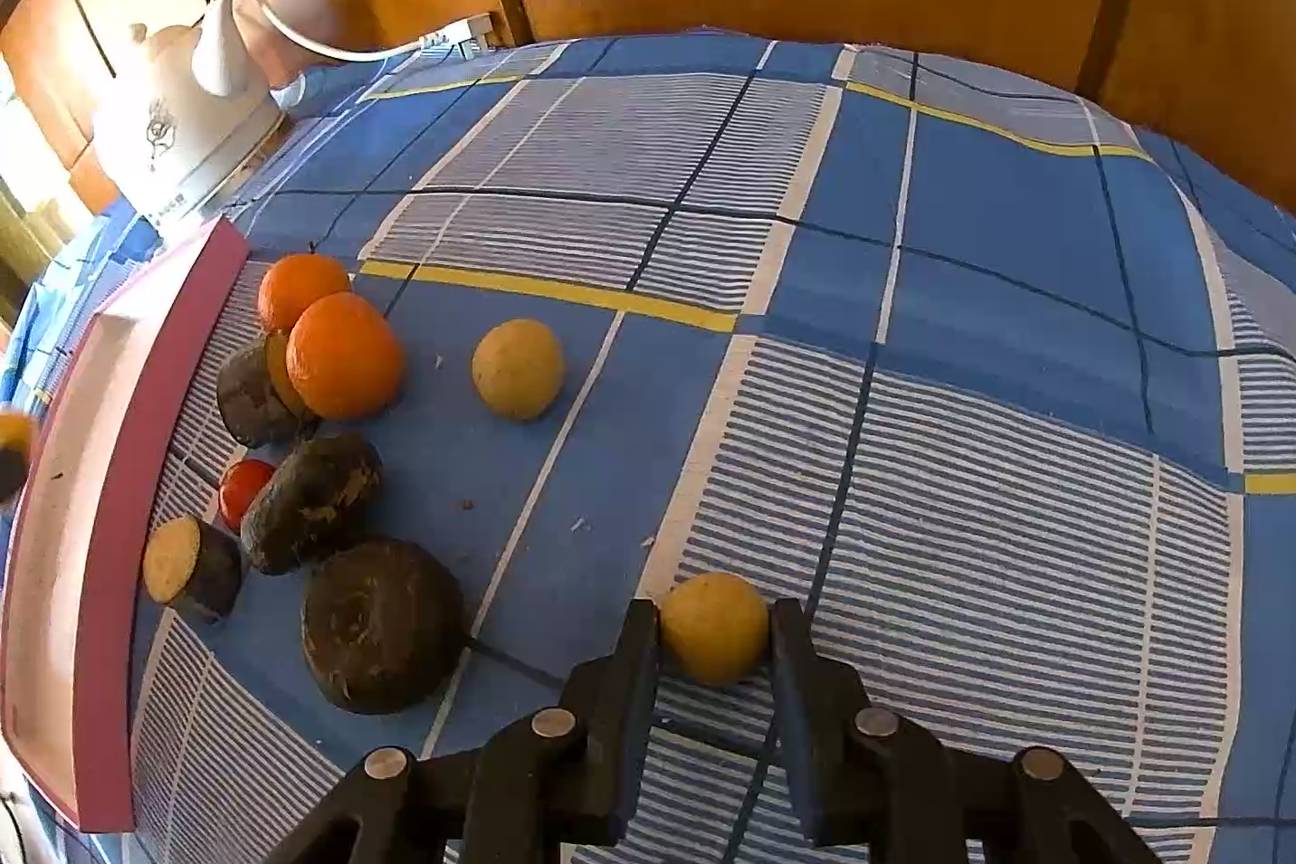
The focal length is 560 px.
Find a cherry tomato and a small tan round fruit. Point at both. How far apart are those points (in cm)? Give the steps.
Cherry tomato: at (249, 475), depth ≈ 13.0 cm
Small tan round fruit: at (711, 618), depth ≈ 11.0 cm
Offset across the image ≈ 14.8 cm
Depth offset = 13.0 - 11.0 = 2.0 cm
Distance = sqrt(offset across the image^2 + depth offset^2) = sqrt(14.8^2 + 2.0^2) = 14.9 cm
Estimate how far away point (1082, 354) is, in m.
0.15
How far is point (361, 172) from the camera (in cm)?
22.9
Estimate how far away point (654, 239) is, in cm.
18.0
